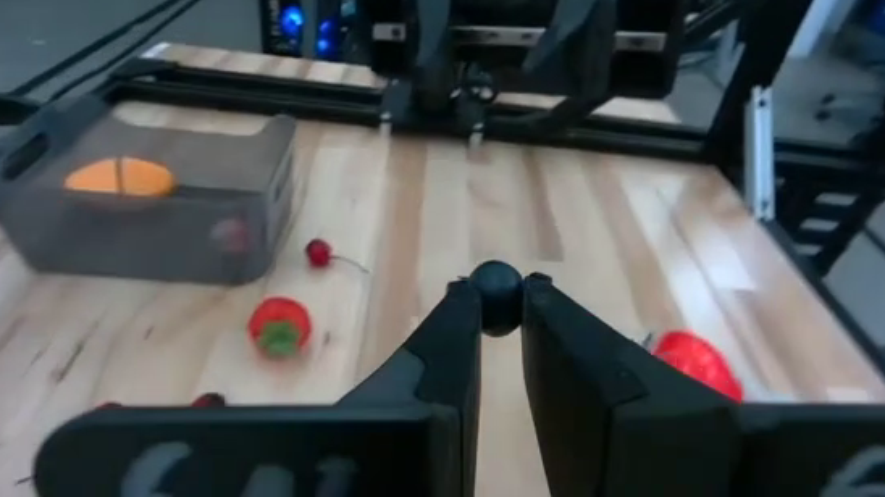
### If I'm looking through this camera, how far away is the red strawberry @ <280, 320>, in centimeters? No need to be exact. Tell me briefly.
The red strawberry @ <280, 320> lies at roughly 33 centimeters from the camera.

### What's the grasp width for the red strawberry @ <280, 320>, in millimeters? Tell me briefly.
The real-world width of the red strawberry @ <280, 320> is close to 40 millimeters.

